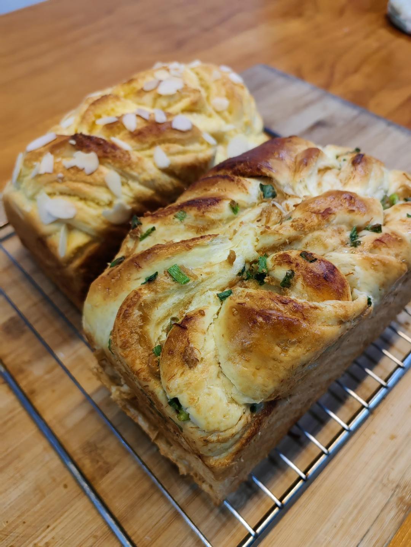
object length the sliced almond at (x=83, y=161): 2 cm
